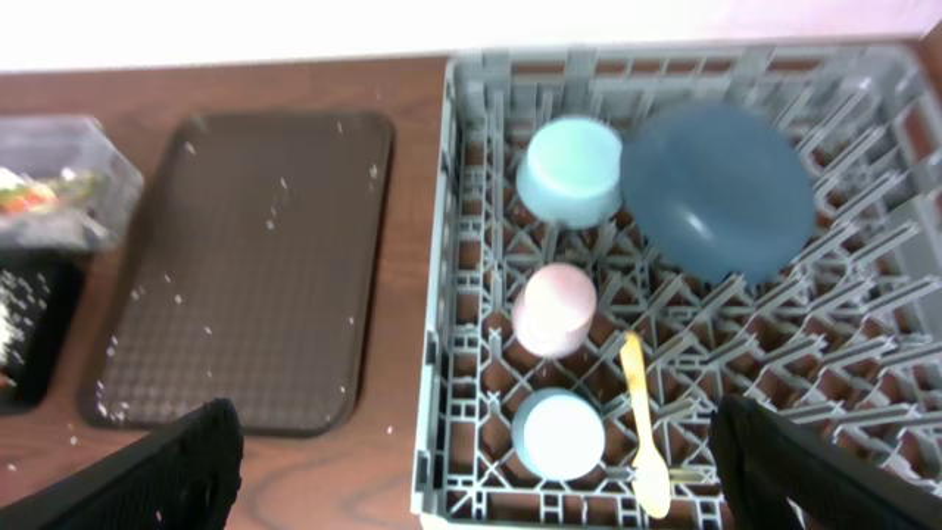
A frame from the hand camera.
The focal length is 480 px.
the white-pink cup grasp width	0.06 m
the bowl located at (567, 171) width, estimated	0.10 m
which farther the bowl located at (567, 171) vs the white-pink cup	the bowl
